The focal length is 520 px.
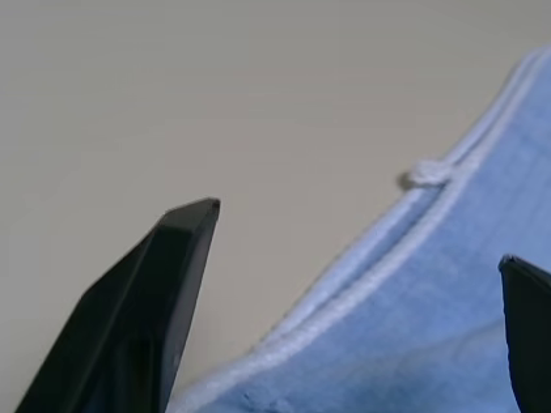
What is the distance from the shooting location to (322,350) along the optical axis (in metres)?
0.173

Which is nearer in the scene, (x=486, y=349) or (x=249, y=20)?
(x=486, y=349)

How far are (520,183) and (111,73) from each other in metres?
0.208

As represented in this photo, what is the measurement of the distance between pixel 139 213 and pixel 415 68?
18.5cm

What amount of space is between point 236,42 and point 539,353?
0.804 feet

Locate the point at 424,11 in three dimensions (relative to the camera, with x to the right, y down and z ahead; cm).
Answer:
(10.2, -13.4, 34.7)

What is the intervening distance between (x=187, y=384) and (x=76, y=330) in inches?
4.09

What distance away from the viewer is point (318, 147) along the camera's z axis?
25.3 centimetres

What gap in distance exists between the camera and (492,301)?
195 millimetres

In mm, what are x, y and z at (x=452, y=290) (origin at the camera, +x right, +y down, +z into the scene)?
(70, 33, 197)

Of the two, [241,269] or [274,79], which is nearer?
[241,269]

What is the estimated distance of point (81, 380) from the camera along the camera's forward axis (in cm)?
7.1

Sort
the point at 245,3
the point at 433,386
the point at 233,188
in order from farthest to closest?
the point at 245,3
the point at 233,188
the point at 433,386

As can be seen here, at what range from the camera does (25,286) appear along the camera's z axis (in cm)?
19.0

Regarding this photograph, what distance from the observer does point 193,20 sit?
0.997 feet

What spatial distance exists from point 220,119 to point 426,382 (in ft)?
0.508

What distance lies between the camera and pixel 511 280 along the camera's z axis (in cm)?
11.3

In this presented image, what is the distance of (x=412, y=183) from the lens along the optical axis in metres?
0.244

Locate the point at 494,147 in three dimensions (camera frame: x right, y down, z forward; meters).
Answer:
(0.114, -0.031, 0.260)

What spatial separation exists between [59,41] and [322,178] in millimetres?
153

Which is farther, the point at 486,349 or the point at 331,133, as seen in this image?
the point at 331,133

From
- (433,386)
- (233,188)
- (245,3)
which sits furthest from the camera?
(245,3)

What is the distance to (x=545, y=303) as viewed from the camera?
9.8 centimetres
